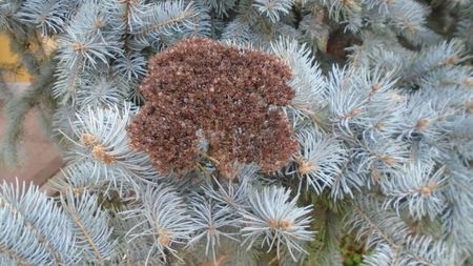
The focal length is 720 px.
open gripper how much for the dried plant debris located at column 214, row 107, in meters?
0.115 m.
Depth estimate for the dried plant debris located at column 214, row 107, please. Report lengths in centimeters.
57.3 cm.
